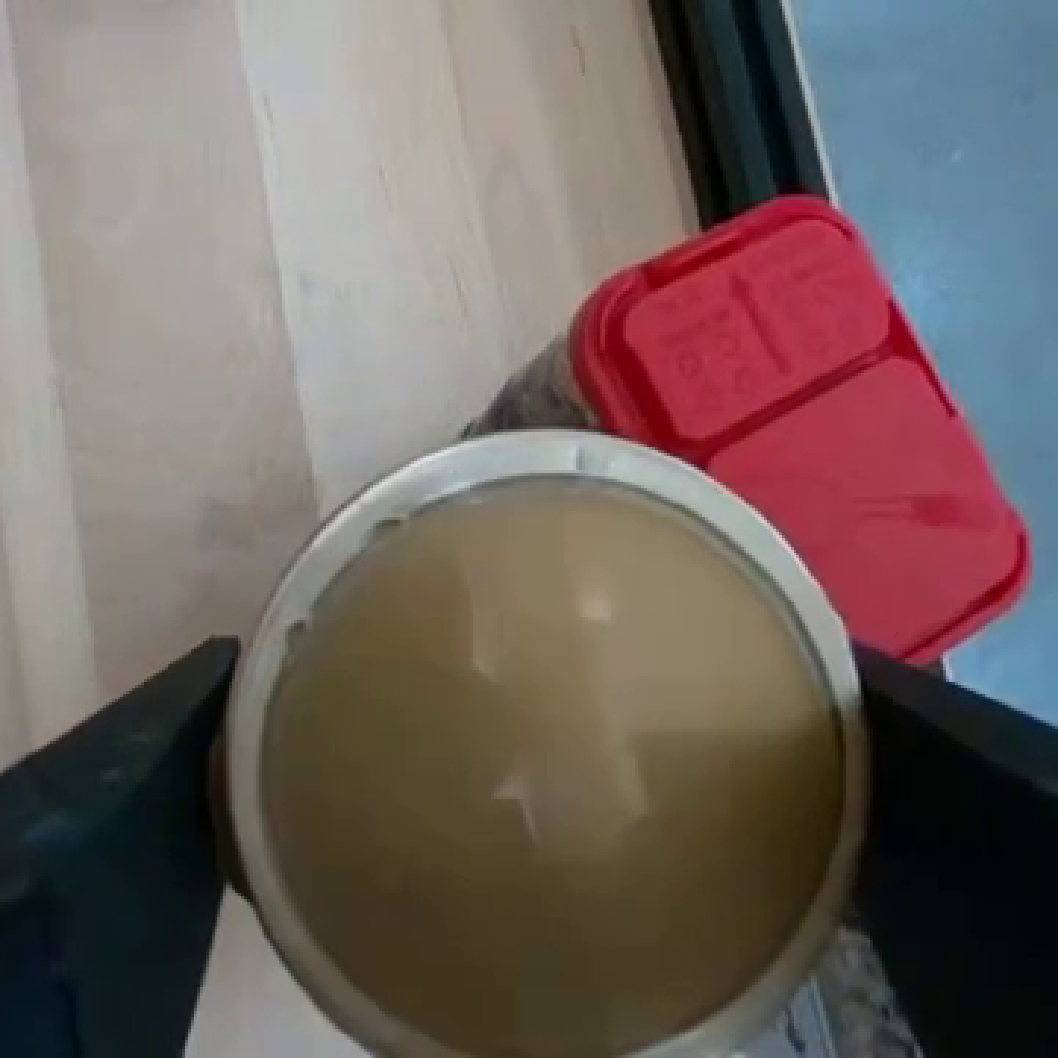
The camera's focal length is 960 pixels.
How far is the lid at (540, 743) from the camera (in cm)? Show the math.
Physical size ≈ 5.8 cm
Opposite edges: (224, 743), (865, 743)
Size in the image = 865 - 224 = 641 px
Distance = focal length * physical size / size in the image = 960 * 5.8 / 641 = 8.7 cm
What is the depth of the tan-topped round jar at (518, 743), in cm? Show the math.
Physical size ≈ 5.9 cm
Opposite edges: (221, 743), (865, 743)
Size in the image = 865 - 221 = 644 px
Distance = focal length * physical size / size in the image = 960 * 5.9 / 644 = 8.8 cm
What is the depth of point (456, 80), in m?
0.215
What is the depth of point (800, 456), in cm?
12.4
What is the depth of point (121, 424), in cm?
19.1
